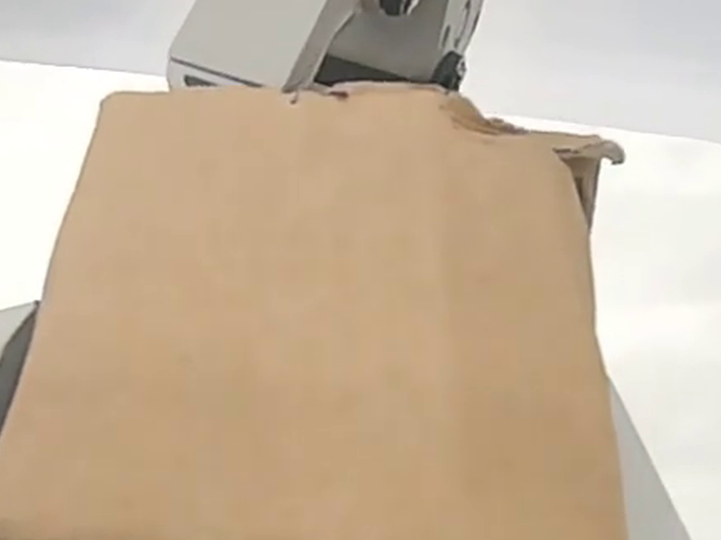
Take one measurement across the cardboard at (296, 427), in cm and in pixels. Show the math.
Actual size ≈ 6.9 cm
Endpoints: (17, 396), (617, 464)
Apparent size = √((617 - 17)² + (464 - 396)²) = 604 px
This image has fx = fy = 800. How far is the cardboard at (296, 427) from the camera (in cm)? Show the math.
Distance from the camera = focal length · actual size / apparent size = 800 · 6.9 / 604 = 9.1 cm
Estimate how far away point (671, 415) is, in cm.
37.3
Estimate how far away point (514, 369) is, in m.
0.096
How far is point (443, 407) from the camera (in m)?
0.092
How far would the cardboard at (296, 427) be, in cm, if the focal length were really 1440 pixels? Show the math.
Distance from the camera = focal length · actual size / apparent size = 1440 · 6.9 / 604 = 16.5 cm
